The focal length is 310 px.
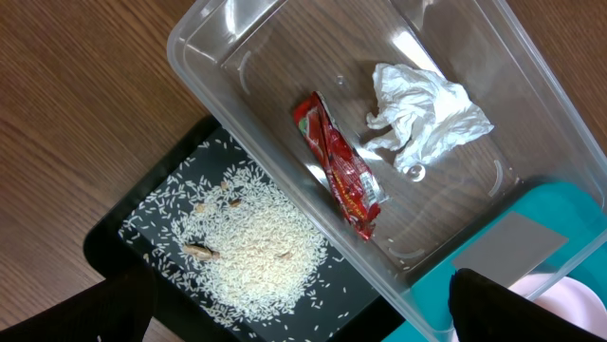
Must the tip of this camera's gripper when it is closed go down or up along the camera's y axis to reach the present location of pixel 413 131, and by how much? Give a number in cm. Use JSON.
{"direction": "up", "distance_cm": 6.7}

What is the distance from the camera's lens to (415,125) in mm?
250

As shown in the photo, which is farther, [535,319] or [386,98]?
[386,98]

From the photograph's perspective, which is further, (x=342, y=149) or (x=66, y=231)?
(x=66, y=231)

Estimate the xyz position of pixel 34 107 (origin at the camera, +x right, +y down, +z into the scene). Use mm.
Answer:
(-249, -59, 280)

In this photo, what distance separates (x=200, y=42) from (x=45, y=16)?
0.15m

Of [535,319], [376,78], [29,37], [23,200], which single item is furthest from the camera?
[23,200]

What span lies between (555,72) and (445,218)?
0.596ft

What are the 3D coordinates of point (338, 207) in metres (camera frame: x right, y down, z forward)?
(0.031, 0.034, 0.291)

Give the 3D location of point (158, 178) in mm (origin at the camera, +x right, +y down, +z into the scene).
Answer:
(-141, 6, 296)

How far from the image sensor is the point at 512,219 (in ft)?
0.97

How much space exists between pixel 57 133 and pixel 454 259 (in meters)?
0.40

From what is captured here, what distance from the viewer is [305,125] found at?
279 mm

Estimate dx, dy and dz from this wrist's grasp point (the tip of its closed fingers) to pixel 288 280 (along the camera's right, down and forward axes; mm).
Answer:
(-17, 81, 230)

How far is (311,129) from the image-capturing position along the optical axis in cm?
27.6

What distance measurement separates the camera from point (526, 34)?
292mm

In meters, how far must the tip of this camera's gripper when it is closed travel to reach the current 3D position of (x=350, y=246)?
0.14

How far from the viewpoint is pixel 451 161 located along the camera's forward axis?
12.34 inches

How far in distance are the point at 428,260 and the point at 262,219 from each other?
0.603ft

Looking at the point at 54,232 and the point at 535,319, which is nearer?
the point at 535,319

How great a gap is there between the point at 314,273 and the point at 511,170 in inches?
9.18

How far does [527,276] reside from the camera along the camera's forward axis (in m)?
0.25

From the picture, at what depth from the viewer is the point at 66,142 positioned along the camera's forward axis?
287 mm

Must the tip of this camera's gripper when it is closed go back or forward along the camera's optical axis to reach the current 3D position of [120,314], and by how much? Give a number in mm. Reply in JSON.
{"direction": "back", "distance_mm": 17}

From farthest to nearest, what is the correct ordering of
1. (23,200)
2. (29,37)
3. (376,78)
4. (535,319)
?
(23,200) → (29,37) → (376,78) → (535,319)

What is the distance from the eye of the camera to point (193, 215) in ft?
1.00

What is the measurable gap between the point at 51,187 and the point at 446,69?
0.40 m
